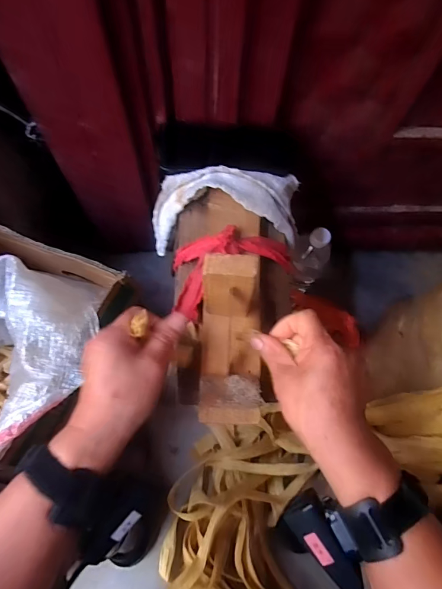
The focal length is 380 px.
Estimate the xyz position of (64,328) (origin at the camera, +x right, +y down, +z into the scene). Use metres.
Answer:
(-0.191, 0.042, 0.460)

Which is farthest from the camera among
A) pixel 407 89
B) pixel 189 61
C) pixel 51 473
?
pixel 407 89

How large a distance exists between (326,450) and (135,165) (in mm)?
452

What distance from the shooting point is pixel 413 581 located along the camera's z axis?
9.58 inches

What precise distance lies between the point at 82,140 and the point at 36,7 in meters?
0.17

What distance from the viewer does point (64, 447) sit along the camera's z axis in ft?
0.88

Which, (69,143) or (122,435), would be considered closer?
(122,435)

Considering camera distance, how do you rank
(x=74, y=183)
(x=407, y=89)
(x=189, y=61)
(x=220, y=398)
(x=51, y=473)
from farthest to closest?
1. (x=74, y=183)
2. (x=407, y=89)
3. (x=189, y=61)
4. (x=220, y=398)
5. (x=51, y=473)

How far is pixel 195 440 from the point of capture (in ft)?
2.18

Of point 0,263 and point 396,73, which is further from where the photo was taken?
point 0,263

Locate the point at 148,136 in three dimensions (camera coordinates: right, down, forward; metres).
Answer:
(-0.097, -0.212, 0.503)

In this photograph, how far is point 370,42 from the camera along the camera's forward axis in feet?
1.35

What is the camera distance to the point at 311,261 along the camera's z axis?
0.73 metres

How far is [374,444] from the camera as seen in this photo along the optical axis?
0.932 ft

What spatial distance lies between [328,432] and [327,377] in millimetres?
41

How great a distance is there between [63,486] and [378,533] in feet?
0.70

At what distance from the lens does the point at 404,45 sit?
1.347 ft

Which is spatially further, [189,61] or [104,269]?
[104,269]

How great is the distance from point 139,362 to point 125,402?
0.102 feet

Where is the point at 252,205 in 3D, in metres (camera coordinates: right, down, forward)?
(0.035, -0.100, 0.424)

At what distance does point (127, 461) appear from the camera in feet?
2.03

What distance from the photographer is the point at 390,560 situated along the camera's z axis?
251 millimetres

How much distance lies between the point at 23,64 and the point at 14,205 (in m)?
0.24
